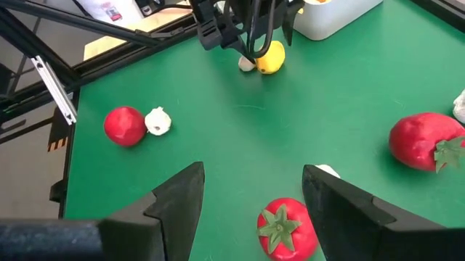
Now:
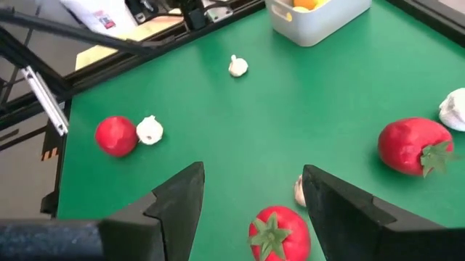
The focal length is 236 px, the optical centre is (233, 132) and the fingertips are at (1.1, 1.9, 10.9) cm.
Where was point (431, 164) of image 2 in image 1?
[445, 160]
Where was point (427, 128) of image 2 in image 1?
[441, 123]
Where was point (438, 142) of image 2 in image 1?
[452, 137]
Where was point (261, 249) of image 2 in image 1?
[270, 240]
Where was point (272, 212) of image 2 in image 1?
[281, 203]
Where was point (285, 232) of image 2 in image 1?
[294, 223]
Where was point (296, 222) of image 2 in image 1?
[305, 215]
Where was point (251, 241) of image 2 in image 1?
[259, 232]
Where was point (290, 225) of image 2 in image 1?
[300, 217]
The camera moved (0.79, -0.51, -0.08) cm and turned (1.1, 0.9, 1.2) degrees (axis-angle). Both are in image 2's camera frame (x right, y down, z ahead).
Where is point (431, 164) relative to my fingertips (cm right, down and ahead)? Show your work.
Same point in image 1: (445, 160)
Lens distortion: small
Corrected for the turn = (445, 160) rotated by (-1.1, -0.9, -1.2) degrees = (439, 160)
Parallax in x = 439 - 431 = 8 px, too small to triangulate
Estimated depth ≈ 25.3 cm
Right of the camera ≈ 21.6 cm
Down from the camera ≈ 3.6 cm
Offset = (right, down, depth) - fingertips = (21.6, 3.6, 25.3) - (1.1, 1.9, 10.9) = (20.5, 1.7, 14.4) cm
Between the fingers? no
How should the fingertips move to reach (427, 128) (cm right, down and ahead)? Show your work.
Same point in image 1: (441, 123)
Lens distortion: small
Corrected for the turn = (441, 123) rotated by (-1.1, -0.9, -1.2) degrees = (434, 123)
Parallax in x = 434 - 427 = 7 px, too small to triangulate
Estimated depth ≈ 25.4 cm
Right of the camera ≈ 21.2 cm
Down from the camera ≈ -0.4 cm
Offset = (right, down, depth) - fingertips = (21.2, -0.4, 25.4) - (1.1, 1.9, 10.9) = (20.1, -2.3, 14.5) cm
Between the fingers? no
